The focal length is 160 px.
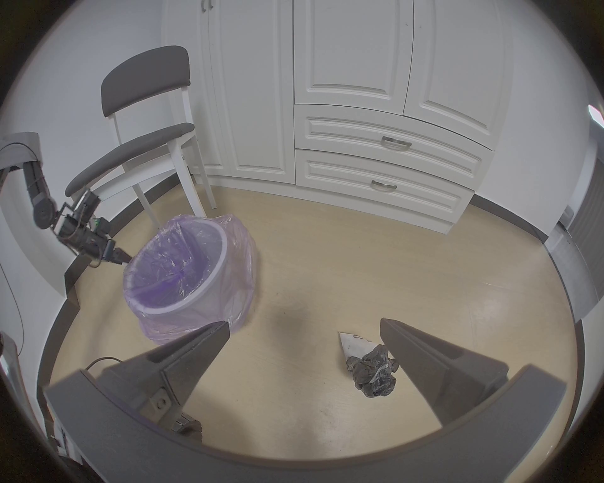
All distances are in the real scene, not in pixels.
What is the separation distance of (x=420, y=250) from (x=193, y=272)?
78.9cm

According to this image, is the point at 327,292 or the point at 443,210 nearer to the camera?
the point at 327,292

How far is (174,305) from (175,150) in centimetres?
33.6

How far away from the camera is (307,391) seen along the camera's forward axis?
0.293 meters

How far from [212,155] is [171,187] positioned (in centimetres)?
53.4

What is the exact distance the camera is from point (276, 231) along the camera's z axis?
66.8cm

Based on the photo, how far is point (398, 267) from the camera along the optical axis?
1.750 ft

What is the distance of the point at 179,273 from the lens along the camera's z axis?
32.8 cm

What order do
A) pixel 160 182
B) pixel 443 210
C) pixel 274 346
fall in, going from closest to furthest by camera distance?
pixel 274 346, pixel 443 210, pixel 160 182

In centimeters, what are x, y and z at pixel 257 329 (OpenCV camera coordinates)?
(-11.8, 23.3, 39.9)

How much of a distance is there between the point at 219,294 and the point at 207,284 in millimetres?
36

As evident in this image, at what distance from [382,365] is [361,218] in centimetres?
62.1

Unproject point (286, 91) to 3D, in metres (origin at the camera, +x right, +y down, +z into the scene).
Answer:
(-0.058, -0.569, 0.481)

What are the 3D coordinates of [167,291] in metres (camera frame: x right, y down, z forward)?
(-0.303, 0.111, 0.294)

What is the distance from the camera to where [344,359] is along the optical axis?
0.343 m

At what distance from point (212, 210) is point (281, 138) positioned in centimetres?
49.6

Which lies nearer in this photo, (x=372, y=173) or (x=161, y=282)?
(x=161, y=282)

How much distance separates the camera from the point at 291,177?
2.486 feet

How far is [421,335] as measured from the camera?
0.201ft

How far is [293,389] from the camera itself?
0.296 meters

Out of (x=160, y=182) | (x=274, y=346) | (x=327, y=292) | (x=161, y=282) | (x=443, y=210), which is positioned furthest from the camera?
(x=160, y=182)

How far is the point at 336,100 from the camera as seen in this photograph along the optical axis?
45.5cm

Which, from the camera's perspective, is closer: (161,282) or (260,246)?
(161,282)
